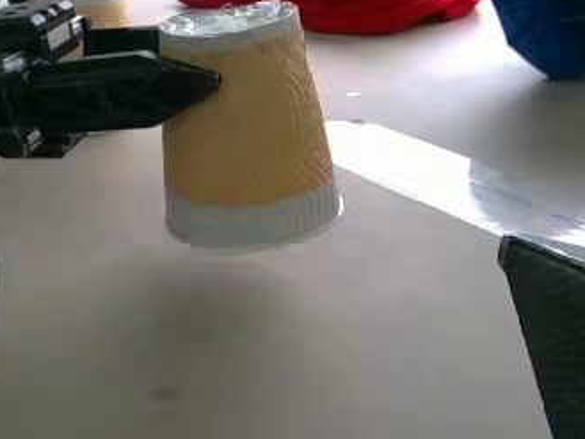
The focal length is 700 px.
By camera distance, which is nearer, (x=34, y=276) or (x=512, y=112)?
(x=34, y=276)

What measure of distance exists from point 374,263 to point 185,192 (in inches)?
3.23

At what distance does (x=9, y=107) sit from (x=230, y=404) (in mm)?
133

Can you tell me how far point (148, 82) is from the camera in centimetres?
24.7

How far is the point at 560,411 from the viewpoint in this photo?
93 millimetres

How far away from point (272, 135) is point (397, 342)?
0.278ft

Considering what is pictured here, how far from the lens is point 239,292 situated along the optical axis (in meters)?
0.278

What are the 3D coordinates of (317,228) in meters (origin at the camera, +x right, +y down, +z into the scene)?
(0.009, 0.003, 0.279)

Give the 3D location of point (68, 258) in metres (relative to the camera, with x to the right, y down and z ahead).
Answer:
(-0.096, 0.017, 0.294)

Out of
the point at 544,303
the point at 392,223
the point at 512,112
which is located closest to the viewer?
the point at 544,303

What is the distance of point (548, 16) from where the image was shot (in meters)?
0.467

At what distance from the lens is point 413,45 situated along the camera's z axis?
0.576 m

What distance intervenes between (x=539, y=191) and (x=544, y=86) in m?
0.157

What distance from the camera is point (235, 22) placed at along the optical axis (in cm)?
25.9

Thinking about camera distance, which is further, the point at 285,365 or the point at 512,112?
the point at 512,112

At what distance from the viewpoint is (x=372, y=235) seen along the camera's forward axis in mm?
315

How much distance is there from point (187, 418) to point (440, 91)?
0.321 metres

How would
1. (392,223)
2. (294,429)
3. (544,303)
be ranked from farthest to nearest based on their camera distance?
(392,223) → (294,429) → (544,303)

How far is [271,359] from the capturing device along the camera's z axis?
0.244 m

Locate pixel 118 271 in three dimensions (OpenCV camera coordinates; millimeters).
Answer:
(-72, 21, 288)

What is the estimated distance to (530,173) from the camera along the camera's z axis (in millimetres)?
368

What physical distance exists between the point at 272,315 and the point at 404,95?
0.252 meters
